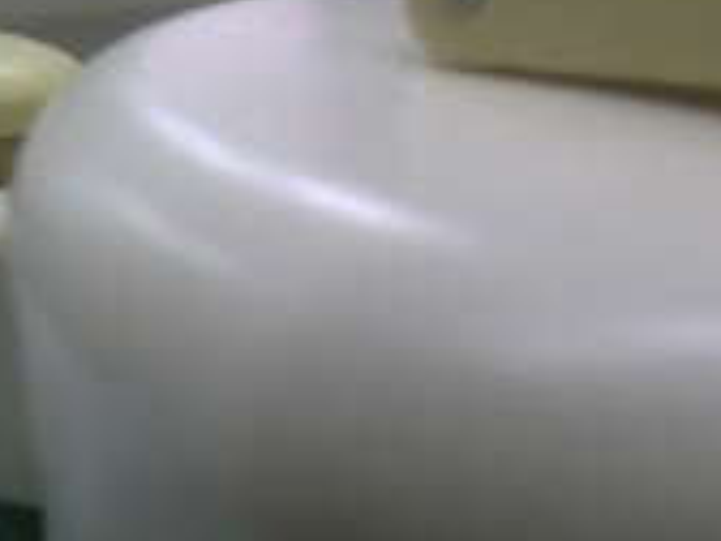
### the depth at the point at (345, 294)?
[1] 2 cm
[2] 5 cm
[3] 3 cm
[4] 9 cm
[2]

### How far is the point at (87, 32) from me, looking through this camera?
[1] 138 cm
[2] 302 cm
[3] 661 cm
[1]

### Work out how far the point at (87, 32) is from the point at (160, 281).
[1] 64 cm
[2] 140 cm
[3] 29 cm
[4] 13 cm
[2]

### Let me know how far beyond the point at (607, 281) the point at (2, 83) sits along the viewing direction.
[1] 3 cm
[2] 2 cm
[1]

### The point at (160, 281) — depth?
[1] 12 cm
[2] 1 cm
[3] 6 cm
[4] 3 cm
[3]

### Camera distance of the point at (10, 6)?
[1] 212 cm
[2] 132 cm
[2]

